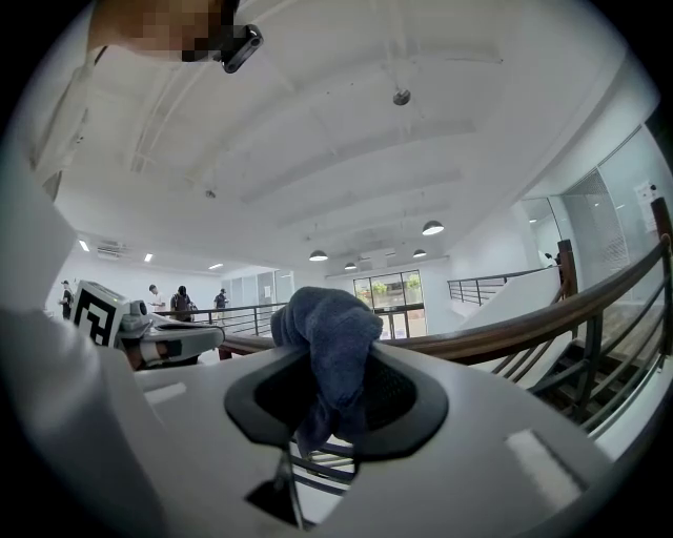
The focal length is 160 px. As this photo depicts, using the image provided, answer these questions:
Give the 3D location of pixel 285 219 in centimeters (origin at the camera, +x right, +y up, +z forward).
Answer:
(-166.8, 142.7, 483.1)

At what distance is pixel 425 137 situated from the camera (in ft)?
7.409

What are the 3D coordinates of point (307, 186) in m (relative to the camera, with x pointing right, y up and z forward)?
(-0.726, 1.863, 3.568)

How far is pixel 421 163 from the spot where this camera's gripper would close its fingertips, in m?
4.091

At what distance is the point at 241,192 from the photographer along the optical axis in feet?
10.863

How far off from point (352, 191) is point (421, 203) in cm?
218.4

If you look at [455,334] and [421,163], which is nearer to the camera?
[455,334]

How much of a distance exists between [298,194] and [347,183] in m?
1.290

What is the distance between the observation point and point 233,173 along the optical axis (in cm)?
265.2

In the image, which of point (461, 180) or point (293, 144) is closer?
point (293, 144)

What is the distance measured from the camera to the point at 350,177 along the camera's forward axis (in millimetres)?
3391

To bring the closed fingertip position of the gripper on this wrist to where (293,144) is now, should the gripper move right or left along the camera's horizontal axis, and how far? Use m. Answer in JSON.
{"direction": "left", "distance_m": 0.761}

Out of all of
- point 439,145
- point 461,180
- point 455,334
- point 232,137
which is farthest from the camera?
point 461,180

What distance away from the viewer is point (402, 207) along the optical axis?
15.020 ft

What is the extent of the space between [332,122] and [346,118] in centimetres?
22.5

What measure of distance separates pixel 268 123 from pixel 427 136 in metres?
2.746

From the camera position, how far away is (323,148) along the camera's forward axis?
255.0 cm

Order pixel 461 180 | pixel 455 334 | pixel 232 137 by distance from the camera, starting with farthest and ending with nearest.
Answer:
pixel 461 180, pixel 232 137, pixel 455 334

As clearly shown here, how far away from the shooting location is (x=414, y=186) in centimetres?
361.2

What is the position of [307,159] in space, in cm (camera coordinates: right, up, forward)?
(-59.0, 204.9, 275.4)

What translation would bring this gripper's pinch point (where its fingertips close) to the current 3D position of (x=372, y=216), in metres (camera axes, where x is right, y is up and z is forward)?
(1.169, 1.607, 4.979)

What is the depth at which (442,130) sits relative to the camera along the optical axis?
2.058 metres

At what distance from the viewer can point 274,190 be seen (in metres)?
3.325

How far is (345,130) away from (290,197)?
2.205 m

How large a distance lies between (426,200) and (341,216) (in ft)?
8.692

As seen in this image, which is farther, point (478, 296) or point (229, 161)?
point (478, 296)

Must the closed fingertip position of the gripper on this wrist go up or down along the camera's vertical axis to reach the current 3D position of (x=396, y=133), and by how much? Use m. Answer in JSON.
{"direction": "up", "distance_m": 2.377}
